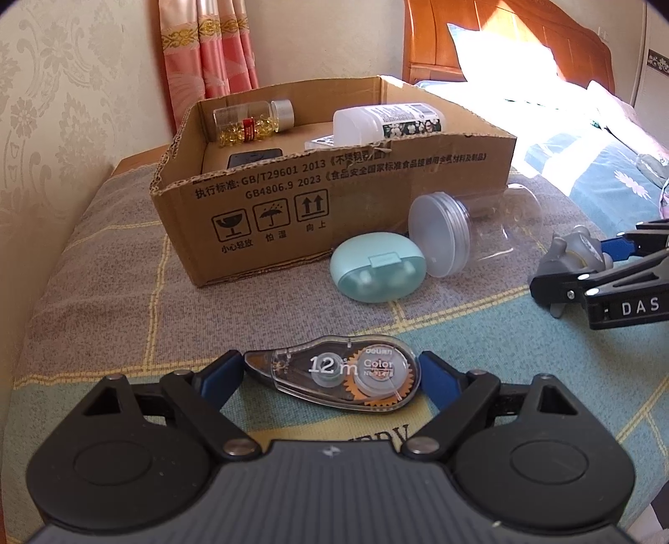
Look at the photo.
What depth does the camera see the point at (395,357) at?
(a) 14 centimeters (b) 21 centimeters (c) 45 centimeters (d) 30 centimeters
a
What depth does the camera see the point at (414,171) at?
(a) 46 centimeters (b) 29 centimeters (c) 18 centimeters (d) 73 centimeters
c
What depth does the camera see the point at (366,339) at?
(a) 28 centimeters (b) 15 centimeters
b
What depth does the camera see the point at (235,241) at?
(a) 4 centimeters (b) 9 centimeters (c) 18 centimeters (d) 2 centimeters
c
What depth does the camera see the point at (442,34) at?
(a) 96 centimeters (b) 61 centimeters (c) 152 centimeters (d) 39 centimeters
a
